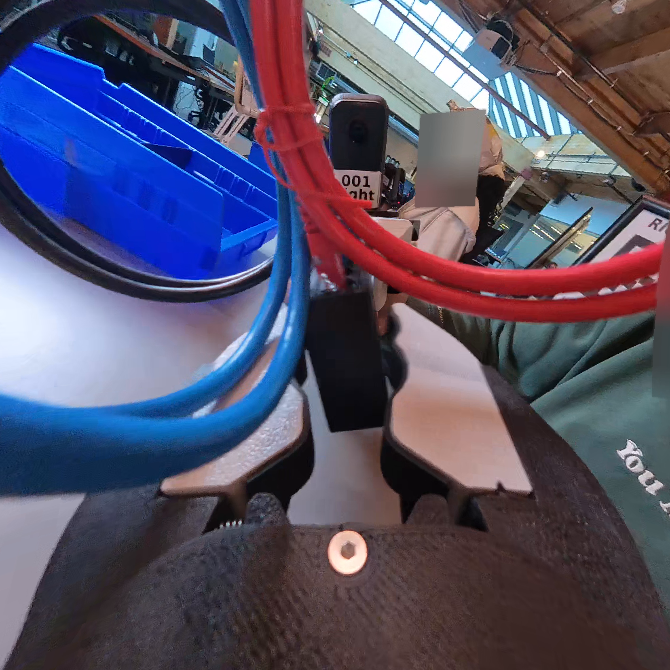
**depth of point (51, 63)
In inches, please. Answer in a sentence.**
From where the picture was taken, point (51, 63) is about 14.9 inches away.

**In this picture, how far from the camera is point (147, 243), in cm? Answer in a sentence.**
Point (147, 243) appears at a camera distance of 32.0 centimetres.

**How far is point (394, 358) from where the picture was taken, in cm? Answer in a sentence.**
Along the camera's viewing axis, point (394, 358) is 10.1 centimetres out.

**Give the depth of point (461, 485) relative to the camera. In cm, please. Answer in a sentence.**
Point (461, 485) is at a depth of 6.2 centimetres.

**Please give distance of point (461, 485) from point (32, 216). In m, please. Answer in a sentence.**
From point (461, 485) to point (32, 216) it is 0.152 metres.

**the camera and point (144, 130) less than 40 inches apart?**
yes

